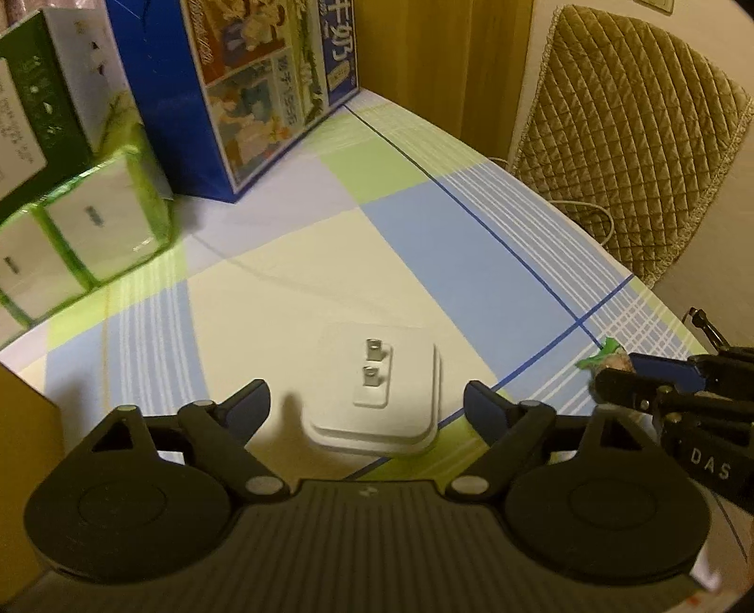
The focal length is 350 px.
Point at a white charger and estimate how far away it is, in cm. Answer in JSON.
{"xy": [372, 399], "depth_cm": 14.7}
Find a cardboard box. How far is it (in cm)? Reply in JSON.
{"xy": [229, 81], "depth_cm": 22.3}
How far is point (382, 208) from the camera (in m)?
0.27
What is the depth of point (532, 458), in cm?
7.0
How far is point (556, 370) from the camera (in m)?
0.18
